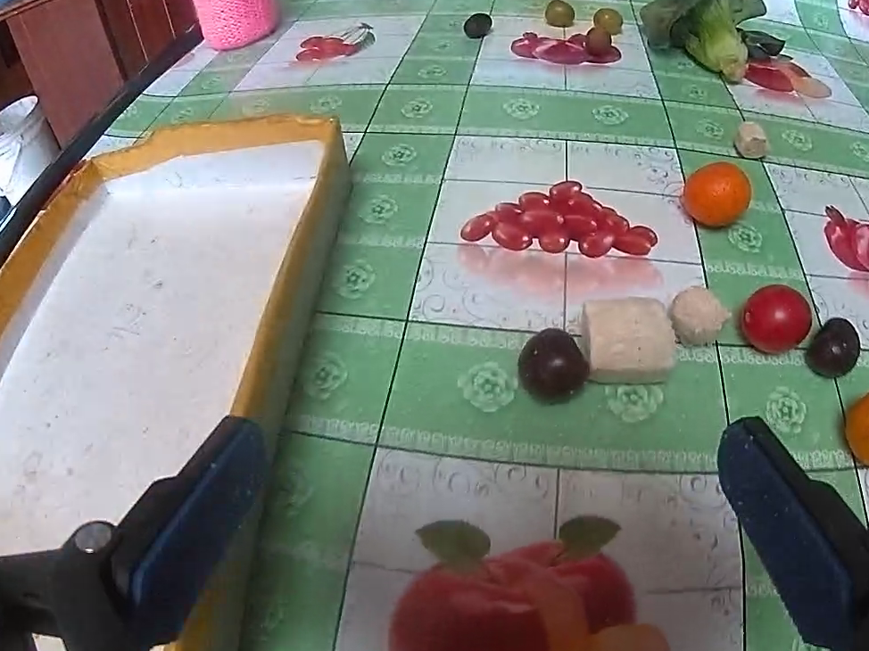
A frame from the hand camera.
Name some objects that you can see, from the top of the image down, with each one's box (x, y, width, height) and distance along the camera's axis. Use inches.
- beige crumbly chunk: [734, 120, 34, 39], 11.8 in
- orange fruit: [682, 161, 70, 66], 9.9 in
- red tomato: [492, 221, 41, 30], 10.6 in
- red tomato: [579, 230, 37, 28], 10.4 in
- red tomato: [740, 284, 73, 70], 8.1 in
- beige crumbly chunk: [669, 285, 62, 61], 8.4 in
- beige crumbly chunk: [580, 297, 96, 86], 7.6 in

